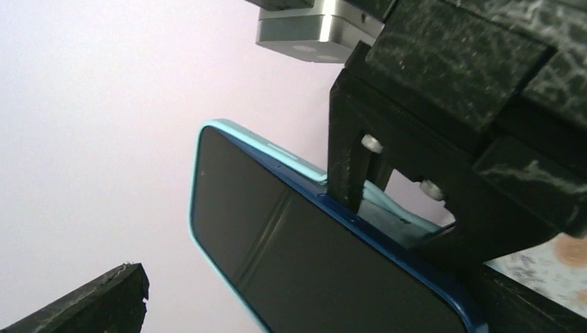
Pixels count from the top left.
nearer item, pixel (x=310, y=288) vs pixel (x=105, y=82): pixel (x=310, y=288)
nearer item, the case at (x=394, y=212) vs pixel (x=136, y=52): the case at (x=394, y=212)
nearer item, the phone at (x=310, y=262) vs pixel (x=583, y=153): pixel (x=583, y=153)
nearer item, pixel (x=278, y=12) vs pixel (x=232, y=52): pixel (x=278, y=12)
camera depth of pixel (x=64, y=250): 0.393 m
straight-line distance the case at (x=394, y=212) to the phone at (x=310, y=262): 0.034 m
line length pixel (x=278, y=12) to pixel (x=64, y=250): 0.409 m
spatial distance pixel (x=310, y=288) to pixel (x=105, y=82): 0.346 m
